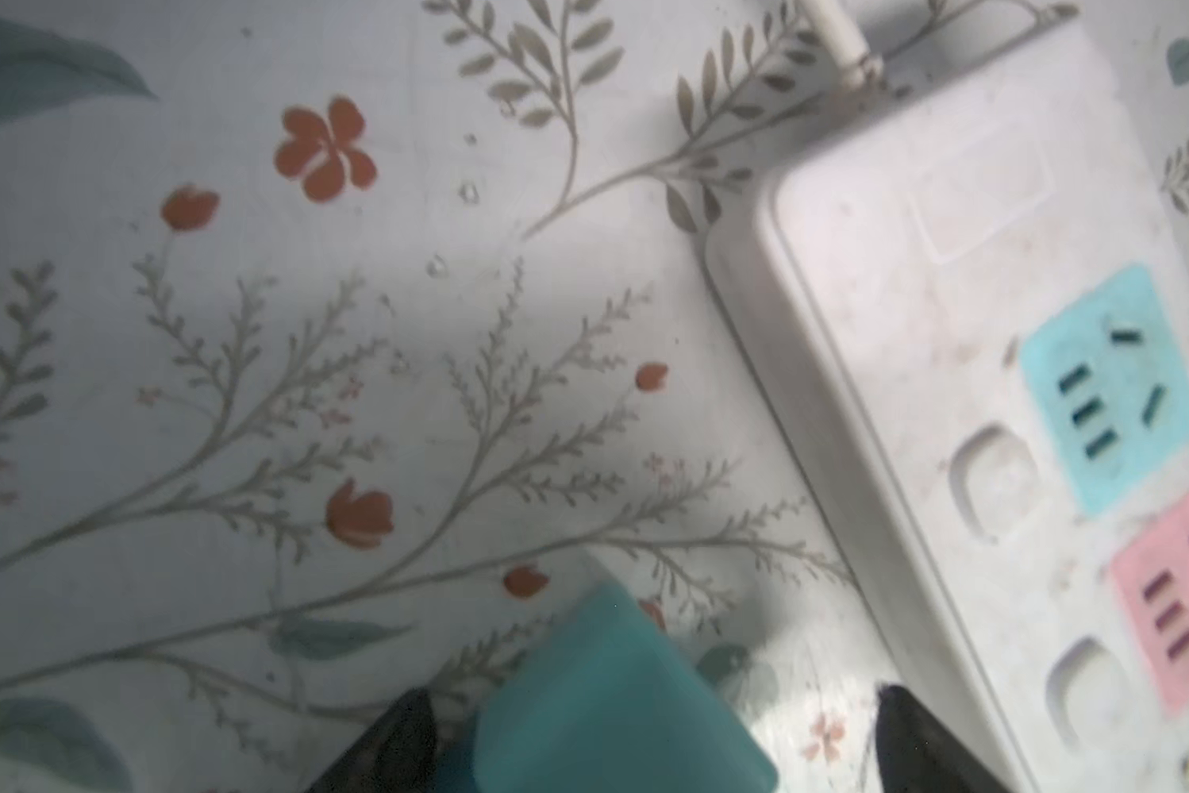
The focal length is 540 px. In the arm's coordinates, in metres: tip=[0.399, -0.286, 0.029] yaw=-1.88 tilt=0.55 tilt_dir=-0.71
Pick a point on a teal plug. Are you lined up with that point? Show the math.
Teal plug: at (616, 753)
Going straight down, the gripper lands at: (650, 722)
Error right in the picture ≈ -0.008 m
Error up in the picture ≈ 0.003 m
Picture right, in the arm's axes = (cos(yaw), sin(yaw)) = (cos(-1.88), sin(-1.88)) = (-0.304, -0.953)
Picture up, in the arm's axes = (-sin(yaw), cos(yaw)) = (0.953, -0.304)
Move = error right · picture right + error up · picture up = -0.008 · (-0.304, -0.953) + 0.003 · (0.953, -0.304) = (0.005, 0.007) m
Goal = tip + move = (0.399, -0.286) + (0.005, 0.007) = (0.404, -0.279) m
Length of the move = √(0.005² + 0.007²) = 0.009 m
Lined up (within 0.02 m)? 0.009 < 0.02, so yes
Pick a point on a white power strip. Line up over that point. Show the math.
White power strip: at (1047, 432)
Going straight down, the gripper lands at: (650, 722)
Error right in the picture ≈ 0.069 m
Error up in the picture ≈ 0.047 m
Picture right, in the arm's axes = (cos(yaw), sin(yaw)) = (cos(-1.88), sin(-1.88)) = (-0.304, -0.953)
Picture up, in the arm's axes = (-sin(yaw), cos(yaw)) = (0.953, -0.304)
Move = error right · picture right + error up · picture up = 0.069 · (-0.304, -0.953) + 0.047 · (0.953, -0.304) = (0.024, -0.080) m
Goal = tip + move = (0.399, -0.286) + (0.024, -0.080) = (0.423, -0.366) m
Length of the move = √(0.024² + (-0.080)²) = 0.084 m
Lined up before moving (within 0.02 m)? 0.084 ≥ 0.02, so no
